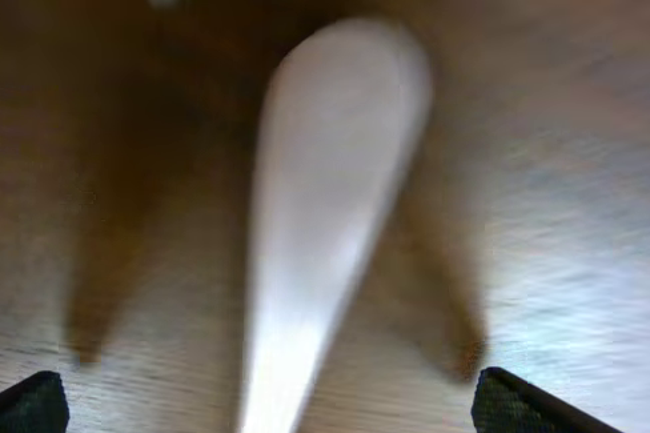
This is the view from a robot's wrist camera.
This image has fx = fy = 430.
How far sideways must you move the gripper to be aligned with the blurred white utensil at pixel (332,200) (millimeters)?
Right by 11 mm

What depth does the camera see the blurred white utensil at pixel (332,200) at?
[1] 74 mm
[2] 34 mm
1

Vertical misalignment, gripper frame, to the blurred white utensil at pixel (332,200): how much and which way?
[1] up by 46 mm
[2] down by 46 mm
1

